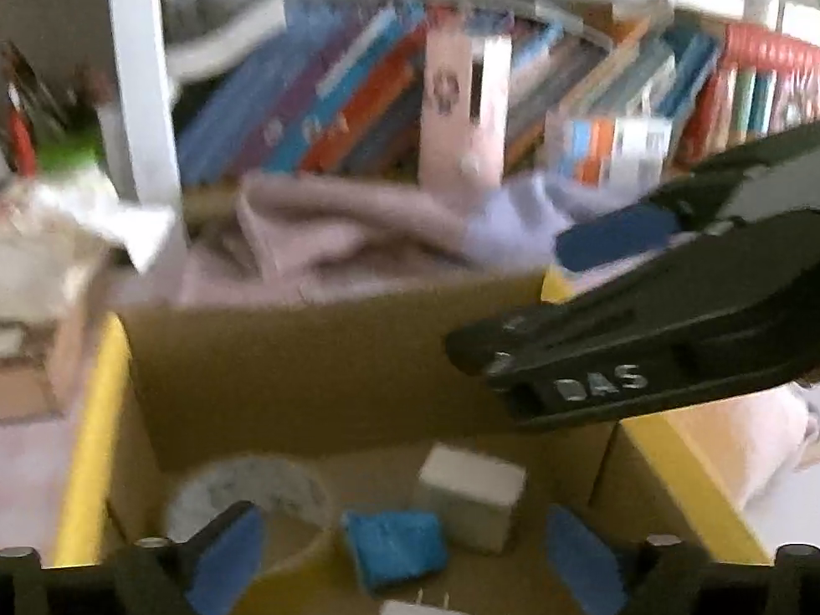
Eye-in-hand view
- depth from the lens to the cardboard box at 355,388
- 34.7cm.
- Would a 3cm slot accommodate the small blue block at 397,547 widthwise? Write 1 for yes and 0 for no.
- 0
